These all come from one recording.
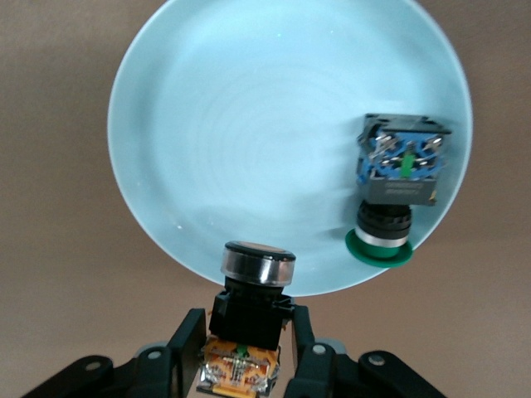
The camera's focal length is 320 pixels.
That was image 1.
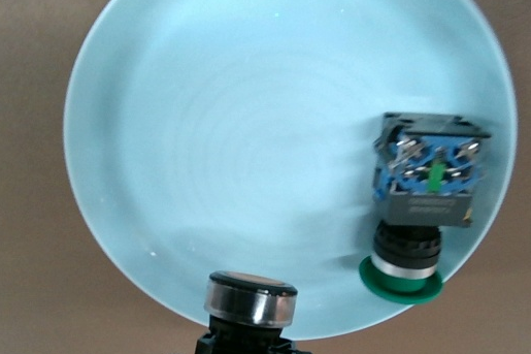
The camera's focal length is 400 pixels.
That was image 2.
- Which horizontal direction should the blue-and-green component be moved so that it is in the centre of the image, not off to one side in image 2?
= left
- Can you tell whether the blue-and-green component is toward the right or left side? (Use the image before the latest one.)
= right
